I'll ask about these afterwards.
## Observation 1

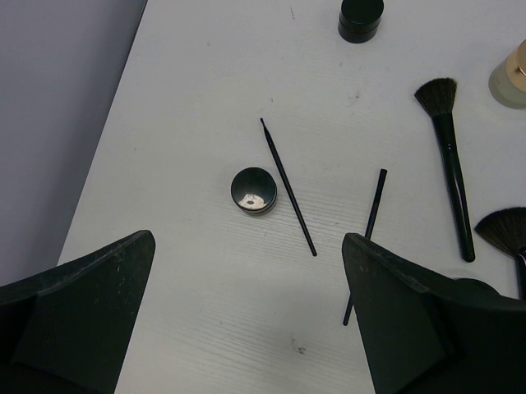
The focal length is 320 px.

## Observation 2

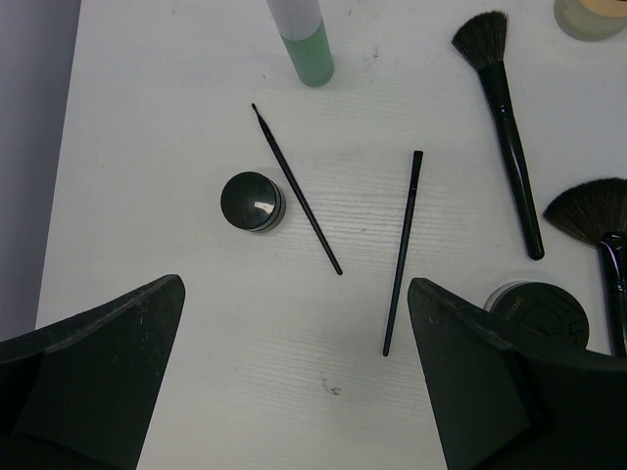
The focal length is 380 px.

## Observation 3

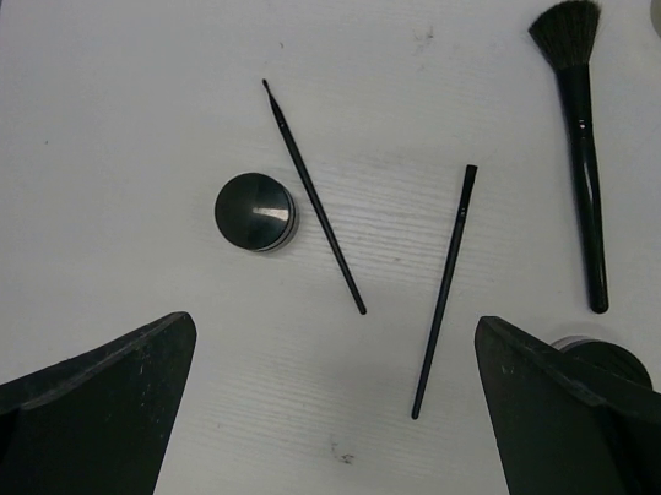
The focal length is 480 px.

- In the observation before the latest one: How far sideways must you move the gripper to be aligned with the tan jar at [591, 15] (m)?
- Roughly 0.200 m to the right.
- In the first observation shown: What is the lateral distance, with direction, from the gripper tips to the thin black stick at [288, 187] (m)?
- 0.035 m to the right, more or less.
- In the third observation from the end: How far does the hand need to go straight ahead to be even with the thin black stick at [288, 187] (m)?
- 0.147 m from the fingertips.
